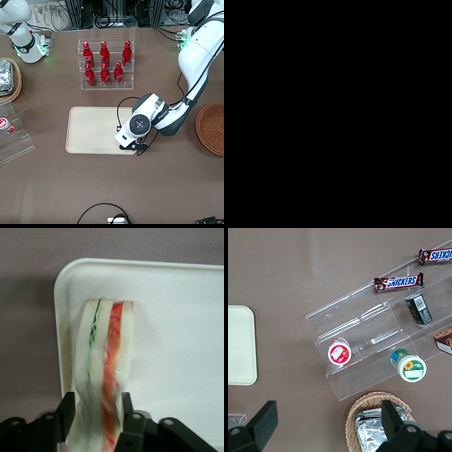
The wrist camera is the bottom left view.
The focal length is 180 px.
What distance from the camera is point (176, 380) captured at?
232 mm

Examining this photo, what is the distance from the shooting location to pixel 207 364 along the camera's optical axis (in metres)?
0.226

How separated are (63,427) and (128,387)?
0.403 ft

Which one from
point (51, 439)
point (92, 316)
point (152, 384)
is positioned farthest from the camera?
point (152, 384)

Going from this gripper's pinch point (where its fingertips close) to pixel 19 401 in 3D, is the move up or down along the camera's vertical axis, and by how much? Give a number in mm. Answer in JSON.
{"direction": "down", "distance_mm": 27}

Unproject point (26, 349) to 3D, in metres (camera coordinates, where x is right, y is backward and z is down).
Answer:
(-0.099, -0.209, 0.011)

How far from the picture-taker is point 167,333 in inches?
8.21

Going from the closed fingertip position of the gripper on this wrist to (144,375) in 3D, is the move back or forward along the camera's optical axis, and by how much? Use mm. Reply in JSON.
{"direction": "forward", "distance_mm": 64}

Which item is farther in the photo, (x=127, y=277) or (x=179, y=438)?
(x=127, y=277)

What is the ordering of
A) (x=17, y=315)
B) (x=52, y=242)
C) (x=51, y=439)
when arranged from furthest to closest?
(x=17, y=315) → (x=52, y=242) → (x=51, y=439)

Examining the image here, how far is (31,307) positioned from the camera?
7.57 inches

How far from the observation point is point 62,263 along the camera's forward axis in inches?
7.04

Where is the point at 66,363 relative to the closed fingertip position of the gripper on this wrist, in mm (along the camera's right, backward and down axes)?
(-41, -49, -26)

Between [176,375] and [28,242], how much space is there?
0.719 ft

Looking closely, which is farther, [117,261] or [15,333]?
[15,333]

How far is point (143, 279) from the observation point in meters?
0.187

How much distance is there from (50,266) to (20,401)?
0.568 ft

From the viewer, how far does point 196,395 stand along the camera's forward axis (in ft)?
0.793

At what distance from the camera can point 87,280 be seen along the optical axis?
0.604 feet

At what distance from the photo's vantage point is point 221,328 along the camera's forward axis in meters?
0.211

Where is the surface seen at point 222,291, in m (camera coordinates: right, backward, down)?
(0.120, -0.196, -0.052)

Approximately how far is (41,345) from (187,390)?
19.3cm

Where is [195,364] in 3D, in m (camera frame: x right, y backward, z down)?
(0.105, -0.225, 0.031)

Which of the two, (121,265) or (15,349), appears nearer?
(121,265)

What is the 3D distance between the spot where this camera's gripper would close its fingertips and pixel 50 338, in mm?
91

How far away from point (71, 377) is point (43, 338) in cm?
5.7

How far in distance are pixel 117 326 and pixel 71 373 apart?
10.5 centimetres
